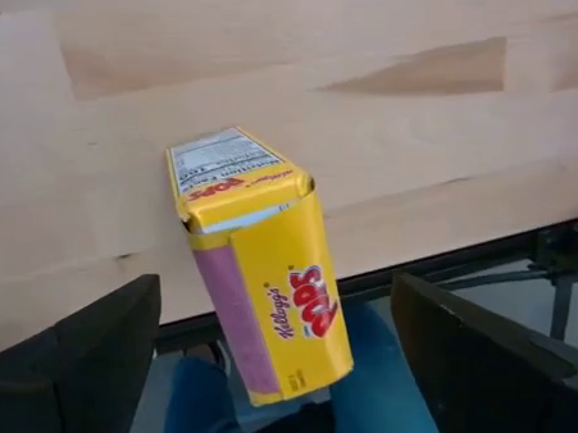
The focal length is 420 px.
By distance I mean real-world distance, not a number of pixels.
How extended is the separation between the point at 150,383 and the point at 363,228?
17.7cm

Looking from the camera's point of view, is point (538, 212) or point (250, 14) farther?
point (538, 212)

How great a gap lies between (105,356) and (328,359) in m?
0.082

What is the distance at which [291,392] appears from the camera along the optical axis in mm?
135

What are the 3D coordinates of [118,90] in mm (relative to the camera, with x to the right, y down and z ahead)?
(-88, -65, 205)

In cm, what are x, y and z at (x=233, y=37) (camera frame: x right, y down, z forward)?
(-2.9, -9.3, 21.4)

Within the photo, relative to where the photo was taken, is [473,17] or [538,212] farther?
[538,212]

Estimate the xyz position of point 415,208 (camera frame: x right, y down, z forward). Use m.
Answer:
(0.082, -0.005, 0.283)

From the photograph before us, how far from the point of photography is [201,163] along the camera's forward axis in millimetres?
160

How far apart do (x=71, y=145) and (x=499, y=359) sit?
210mm

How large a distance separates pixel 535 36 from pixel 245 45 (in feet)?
0.581

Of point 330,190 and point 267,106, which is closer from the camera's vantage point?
point 267,106

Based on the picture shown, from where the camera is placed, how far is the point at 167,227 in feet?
0.779

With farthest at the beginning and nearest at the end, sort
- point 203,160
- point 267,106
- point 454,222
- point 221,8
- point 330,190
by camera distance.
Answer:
point 454,222, point 330,190, point 267,106, point 221,8, point 203,160

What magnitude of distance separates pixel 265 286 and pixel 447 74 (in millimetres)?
199

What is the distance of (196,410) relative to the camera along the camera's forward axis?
0.975 ft

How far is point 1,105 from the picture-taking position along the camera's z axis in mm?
191

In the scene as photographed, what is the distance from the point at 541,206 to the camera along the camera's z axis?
0.313 m

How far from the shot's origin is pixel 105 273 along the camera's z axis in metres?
0.236

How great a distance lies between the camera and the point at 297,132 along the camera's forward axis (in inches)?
9.51

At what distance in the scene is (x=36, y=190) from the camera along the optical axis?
0.209 metres

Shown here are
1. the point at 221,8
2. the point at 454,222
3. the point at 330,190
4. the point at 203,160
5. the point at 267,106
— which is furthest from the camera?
the point at 454,222
